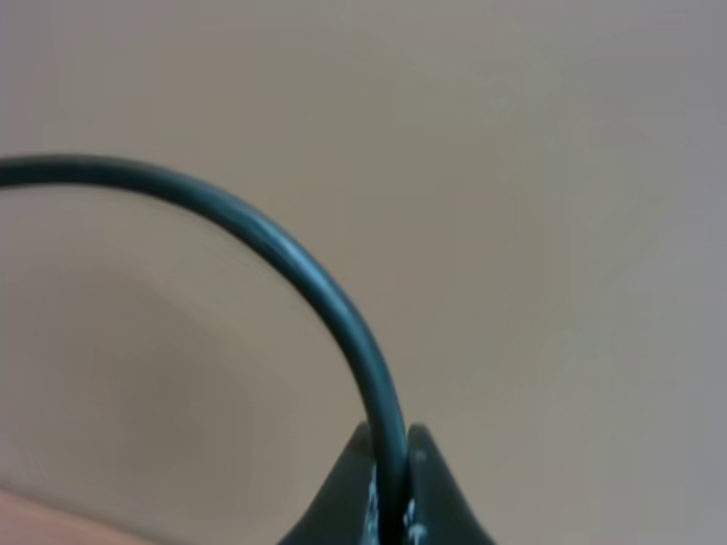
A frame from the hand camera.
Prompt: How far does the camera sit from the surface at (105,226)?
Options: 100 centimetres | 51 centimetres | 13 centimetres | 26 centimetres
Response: 26 centimetres

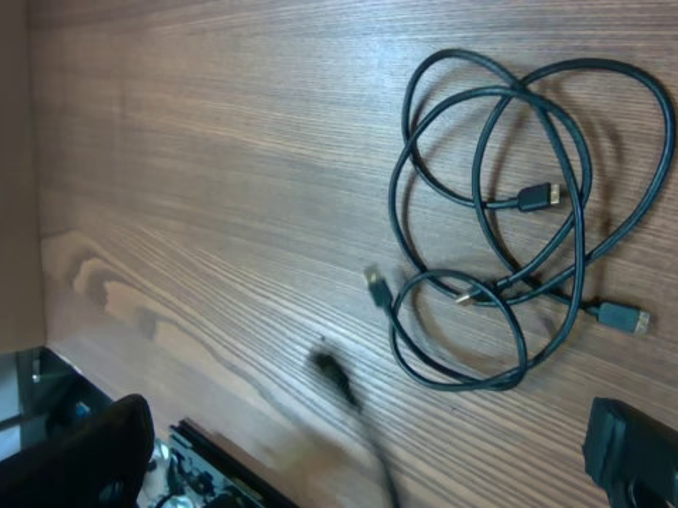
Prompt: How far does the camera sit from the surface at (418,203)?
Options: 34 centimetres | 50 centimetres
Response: 34 centimetres

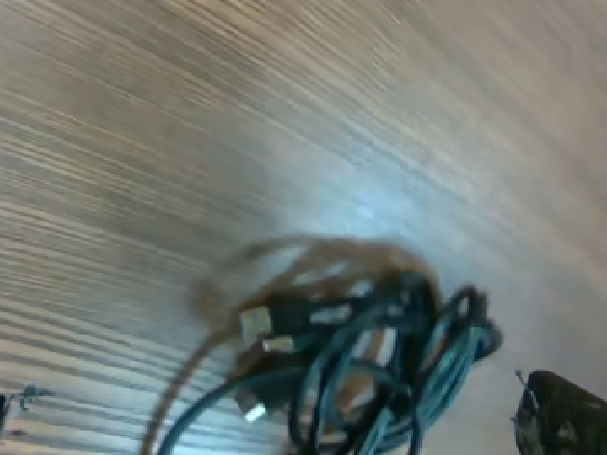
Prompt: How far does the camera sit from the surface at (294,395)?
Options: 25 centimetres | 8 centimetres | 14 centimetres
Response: 25 centimetres

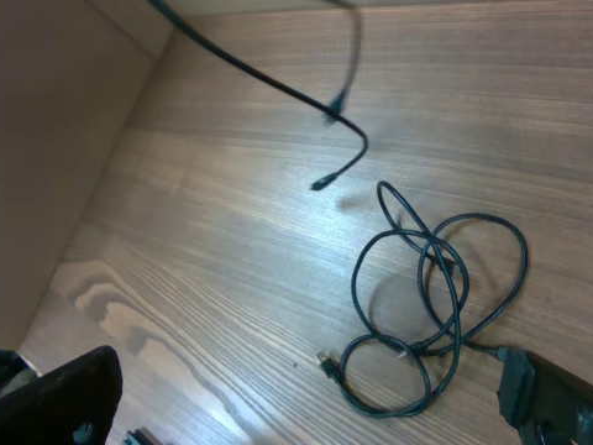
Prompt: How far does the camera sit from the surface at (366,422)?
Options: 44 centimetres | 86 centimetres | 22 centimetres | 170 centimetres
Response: 44 centimetres

